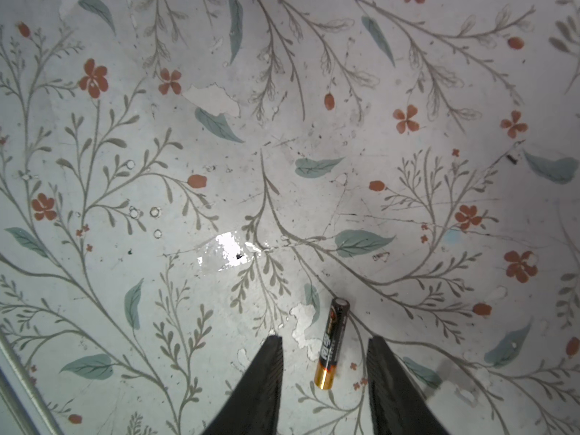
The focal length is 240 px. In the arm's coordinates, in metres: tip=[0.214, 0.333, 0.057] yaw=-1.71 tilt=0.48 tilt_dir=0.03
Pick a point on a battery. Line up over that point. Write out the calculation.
Battery: pixel (338, 313)
Going straight down, the gripper lands at: (328, 315)
Offset right in the image ≈ 0.006 m
Offset up in the image ≈ 0.002 m
Image right, in the arm's axes = (cos(yaw), sin(yaw)) = (cos(-1.71), sin(-1.71)) = (-0.139, -0.990)
Image up, in the arm's axes = (-sin(yaw), cos(yaw)) = (0.990, -0.139)
Move = offset right × image right + offset up × image up = 0.006 × (-0.139, -0.990) + 0.002 × (0.990, -0.139) = (0.001, -0.006) m
Goal = tip + move = (0.214, 0.333) + (0.001, -0.006) = (0.215, 0.327) m
Distance to move = √(0.001² + (-0.006)²) = 0.006 m
Already lined up (within 0.02 m)? 0.006 < 0.02, so yes
